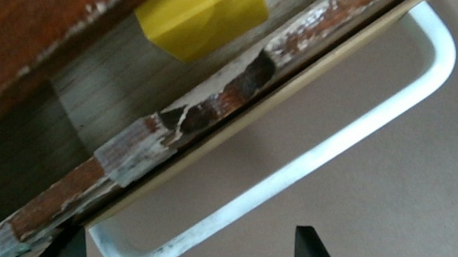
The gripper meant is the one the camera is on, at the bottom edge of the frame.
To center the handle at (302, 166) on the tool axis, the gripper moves 5 cm to the right and 4 cm up.
